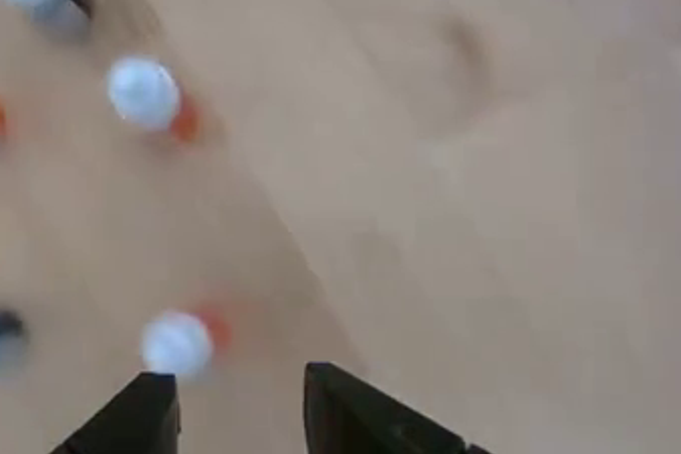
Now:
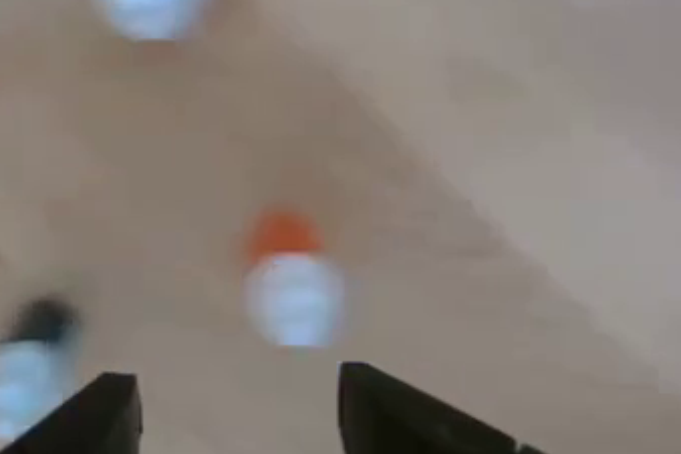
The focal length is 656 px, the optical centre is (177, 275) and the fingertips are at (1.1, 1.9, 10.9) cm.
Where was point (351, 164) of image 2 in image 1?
[260, 278]
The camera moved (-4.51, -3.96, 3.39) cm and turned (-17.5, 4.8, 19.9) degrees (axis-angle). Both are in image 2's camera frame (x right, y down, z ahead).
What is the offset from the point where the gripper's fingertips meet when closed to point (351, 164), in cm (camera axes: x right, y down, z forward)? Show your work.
In image 1: (260, 278)
Lens distortion: small
Without the rotation = (260, 278) rotated by (17.5, -4.8, -19.9) degrees = (168, 55)
Shift in x = 168 − 351 = -183 px
Pixels from centre = 168 − 177 = -9 px
Depth = (focal length × move right − pixels from centre × move ahead) / shift = (656 × (-4.51) − (-9) × 3.39) / (-183) = (-2958.56 − (-30.51)) / (-183) = -2928.05 / (-183) = 16.0 cm
Right of the camera = (x − centre x) × depth / focal length = (351 − 177) × 16.0 / 656 = 4.2 cm
Down from the camera = (y − centre y) × depth / focal length = (164 − 275) × 16.0 / 656 = -2.7 cm
Offset = (right, down, depth) − fingertips = (4.2, -2.7, 16.0) − (1.1, 1.9, 10.9) = (3.1, -4.6, 5.1) cm
Would closing now pinch that exact spot? no
